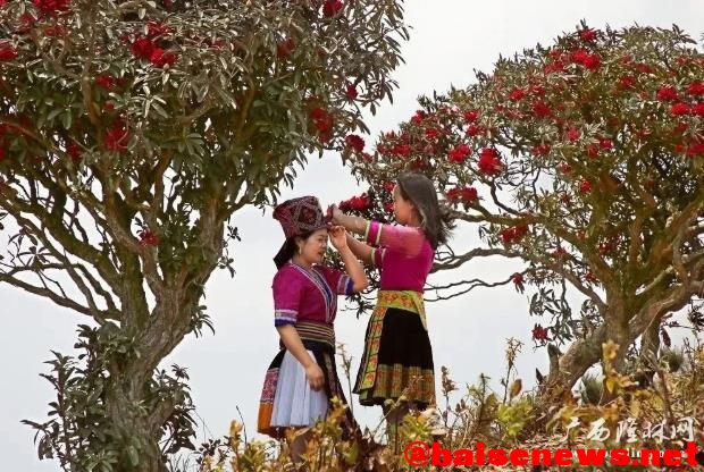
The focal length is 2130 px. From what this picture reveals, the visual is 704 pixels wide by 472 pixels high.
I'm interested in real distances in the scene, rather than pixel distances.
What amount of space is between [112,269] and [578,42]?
10007 millimetres

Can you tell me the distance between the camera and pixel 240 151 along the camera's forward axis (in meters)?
17.7

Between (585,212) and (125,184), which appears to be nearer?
(125,184)

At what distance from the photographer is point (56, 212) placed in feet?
64.7

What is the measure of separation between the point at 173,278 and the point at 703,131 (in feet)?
24.3

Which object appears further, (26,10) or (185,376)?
(185,376)

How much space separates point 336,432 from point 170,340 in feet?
30.6

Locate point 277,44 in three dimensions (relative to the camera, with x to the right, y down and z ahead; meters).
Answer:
(-0.61, -1.57, 17.41)

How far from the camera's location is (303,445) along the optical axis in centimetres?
1374

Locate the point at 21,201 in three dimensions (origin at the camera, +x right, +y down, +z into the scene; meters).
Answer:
(-3.06, -0.32, 19.70)

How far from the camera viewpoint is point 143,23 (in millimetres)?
16633

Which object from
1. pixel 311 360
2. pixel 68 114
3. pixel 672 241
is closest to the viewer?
pixel 311 360

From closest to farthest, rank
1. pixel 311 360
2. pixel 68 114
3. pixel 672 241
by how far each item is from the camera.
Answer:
pixel 311 360
pixel 68 114
pixel 672 241

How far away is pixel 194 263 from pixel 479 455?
7111 millimetres

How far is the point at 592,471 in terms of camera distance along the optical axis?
881 centimetres

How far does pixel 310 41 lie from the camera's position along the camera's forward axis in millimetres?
17411

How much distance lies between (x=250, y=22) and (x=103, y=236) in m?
3.57

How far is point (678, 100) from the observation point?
23775 millimetres

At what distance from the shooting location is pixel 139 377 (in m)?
18.5

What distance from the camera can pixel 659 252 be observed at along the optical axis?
2749 cm

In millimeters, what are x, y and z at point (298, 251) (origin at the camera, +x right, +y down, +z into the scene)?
(-365, 104, 14392)

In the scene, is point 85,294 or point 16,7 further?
point 85,294

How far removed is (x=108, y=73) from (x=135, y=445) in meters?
3.36
